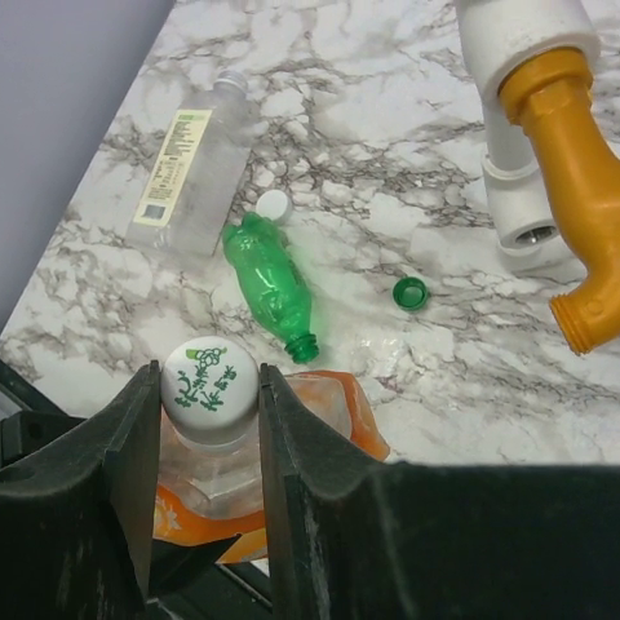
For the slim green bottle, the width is 5.6 cm.
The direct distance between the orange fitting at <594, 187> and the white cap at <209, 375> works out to 13.1 cm.
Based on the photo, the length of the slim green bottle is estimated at 15.3 cm.
